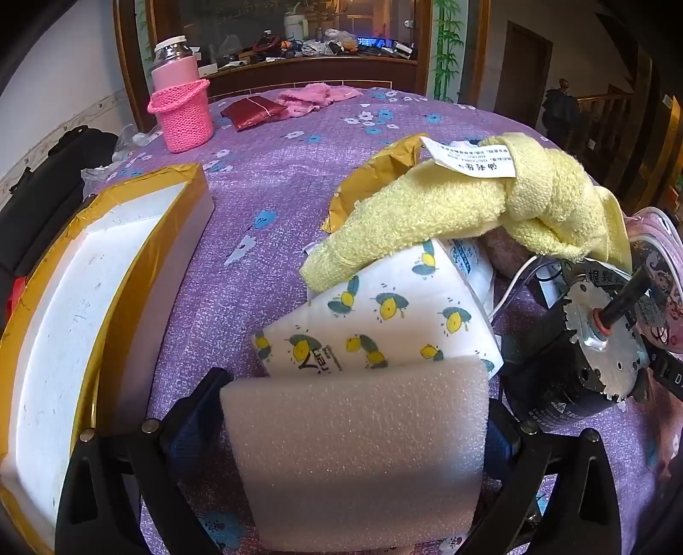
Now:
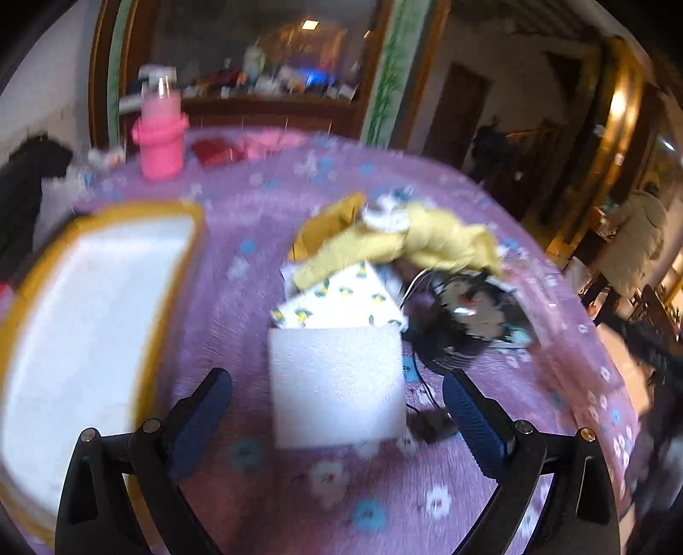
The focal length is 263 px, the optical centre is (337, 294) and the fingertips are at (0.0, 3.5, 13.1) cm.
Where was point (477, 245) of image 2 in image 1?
[606, 219]
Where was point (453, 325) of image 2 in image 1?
[576, 367]
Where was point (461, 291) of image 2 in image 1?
[593, 304]
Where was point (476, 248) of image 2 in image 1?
[606, 224]
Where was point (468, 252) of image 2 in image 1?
[599, 231]
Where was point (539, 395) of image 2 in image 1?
[638, 451]
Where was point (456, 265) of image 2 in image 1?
[581, 252]
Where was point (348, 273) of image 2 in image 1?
[399, 262]
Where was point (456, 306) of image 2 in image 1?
[587, 333]
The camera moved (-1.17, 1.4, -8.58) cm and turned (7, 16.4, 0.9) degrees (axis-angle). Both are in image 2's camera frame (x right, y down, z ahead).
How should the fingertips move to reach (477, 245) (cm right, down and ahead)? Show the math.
In image 1: (606, 219)
Lens distortion: too large to triangulate
Depth by eye: about 19.4 cm
Right of the camera: about 11.6 cm
Down from the camera: about -4.1 cm
From the fingertips = (right, down, depth) - fingertips = (11.6, -4.1, 19.4) - (0.0, 3.5, 13.1) = (11.6, -7.6, 6.3) cm
Is that point where the fingertips would close? no
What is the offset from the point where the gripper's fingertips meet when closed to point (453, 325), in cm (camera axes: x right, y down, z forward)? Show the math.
In image 1: (576, 367)
Lens distortion: too large to triangulate
Depth by eye: about 16.3 cm
Right of the camera: about 7.8 cm
Down from the camera: about 2.1 cm
From the fingertips = (right, down, depth) - fingertips = (7.8, 2.1, 16.3) - (0.0, 3.5, 13.1) = (7.8, -1.4, 3.2) cm
Is that point where the fingertips would close? no
